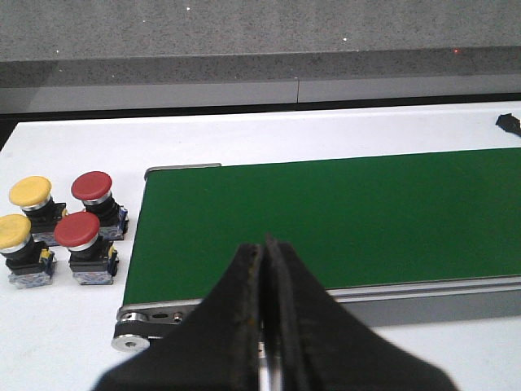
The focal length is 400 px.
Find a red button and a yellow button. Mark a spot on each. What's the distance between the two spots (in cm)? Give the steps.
Red button: at (93, 185), depth ≈ 39.2 cm
Yellow button: at (31, 191), depth ≈ 38.7 cm
Offset in the image plane ≈ 5.7 cm
Depth offset = 39.2 - 38.7 = 0.5 cm
Straight-line distance = sqrt(offset in the image plane^2 + depth offset^2) = sqrt(5.7^2 + 0.5^2) = 5.7 cm
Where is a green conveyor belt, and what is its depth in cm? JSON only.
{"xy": [380, 220], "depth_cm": 36.4}
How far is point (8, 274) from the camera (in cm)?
40.7
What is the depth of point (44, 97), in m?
0.57
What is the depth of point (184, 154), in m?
0.54
